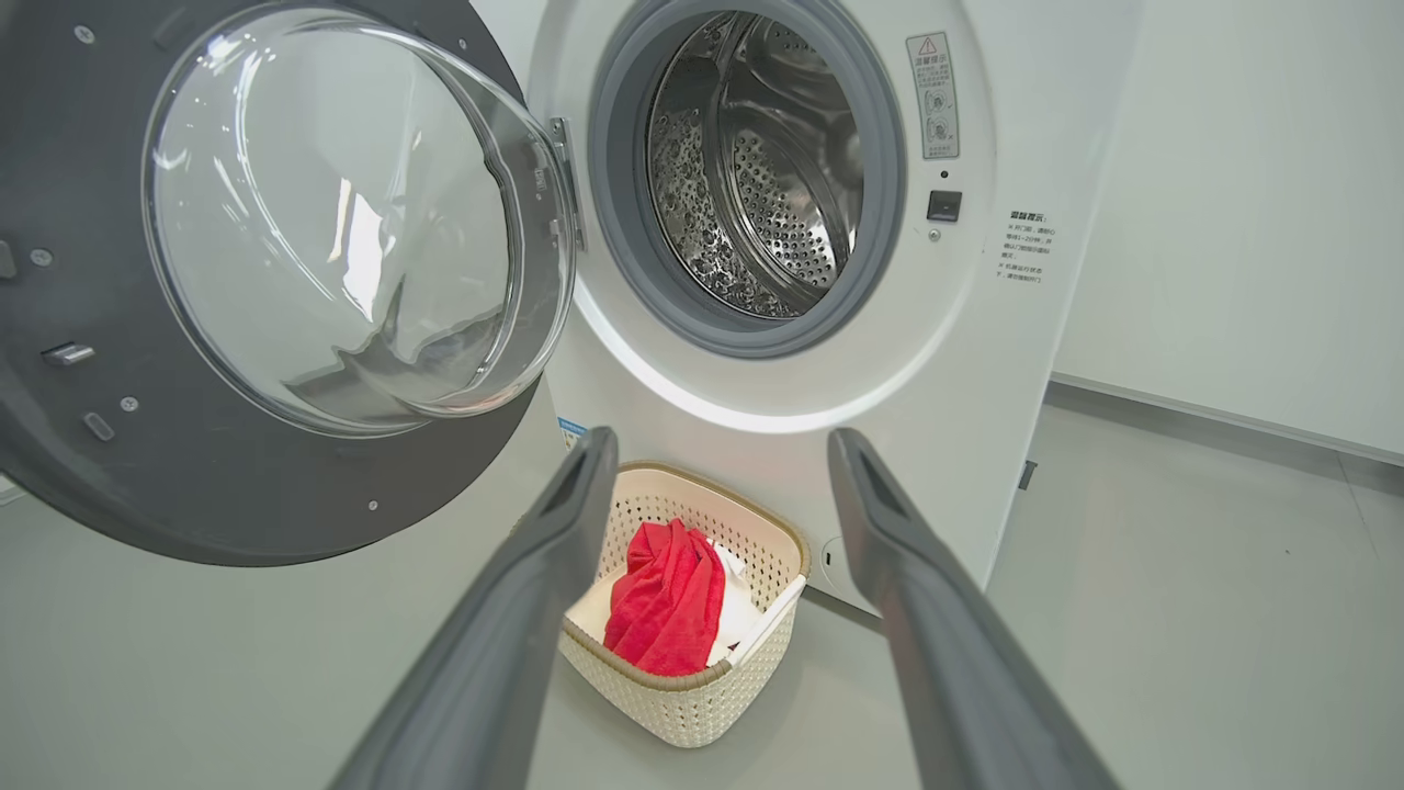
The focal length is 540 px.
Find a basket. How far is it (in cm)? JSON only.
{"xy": [689, 706], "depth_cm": 43.7}
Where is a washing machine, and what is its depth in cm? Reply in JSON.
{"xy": [748, 232], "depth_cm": 48.7}
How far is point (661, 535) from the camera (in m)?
0.614
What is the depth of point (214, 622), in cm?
65.0
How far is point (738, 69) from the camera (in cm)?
42.2
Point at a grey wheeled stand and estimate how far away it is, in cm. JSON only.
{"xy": [996, 736], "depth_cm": 5.8}
